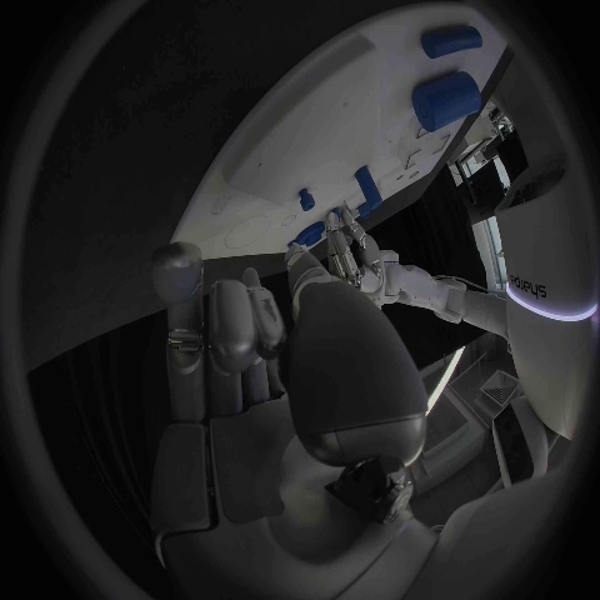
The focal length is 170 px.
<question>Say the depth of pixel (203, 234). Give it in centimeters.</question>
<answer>about 13.7cm</answer>
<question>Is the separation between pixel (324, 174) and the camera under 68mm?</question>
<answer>no</answer>
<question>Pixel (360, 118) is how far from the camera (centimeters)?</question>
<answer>about 8.2cm</answer>
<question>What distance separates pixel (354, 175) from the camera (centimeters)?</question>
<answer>about 15.5cm</answer>
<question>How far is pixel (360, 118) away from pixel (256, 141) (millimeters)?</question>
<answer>about 71mm</answer>
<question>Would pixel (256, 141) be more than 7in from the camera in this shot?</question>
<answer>no</answer>
